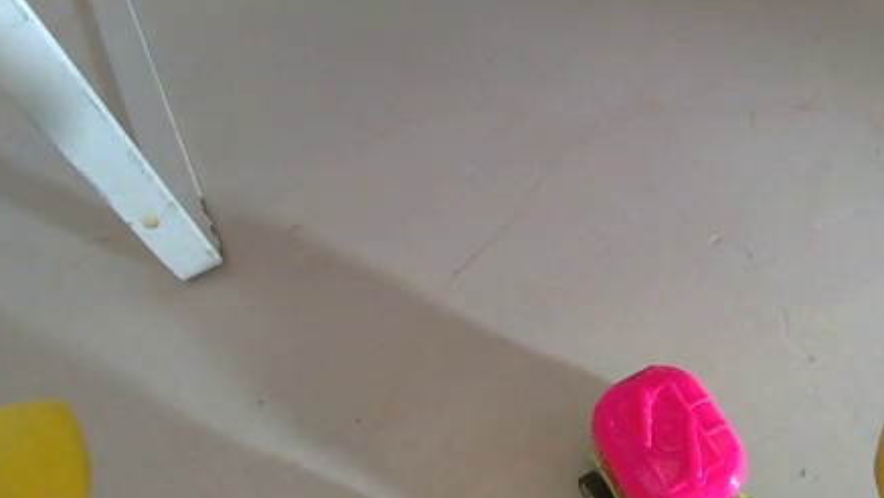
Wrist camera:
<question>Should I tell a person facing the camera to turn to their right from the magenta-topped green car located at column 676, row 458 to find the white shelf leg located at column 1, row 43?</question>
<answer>yes</answer>
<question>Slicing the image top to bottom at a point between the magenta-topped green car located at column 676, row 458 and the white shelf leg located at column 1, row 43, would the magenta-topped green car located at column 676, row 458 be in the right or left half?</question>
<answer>right</answer>
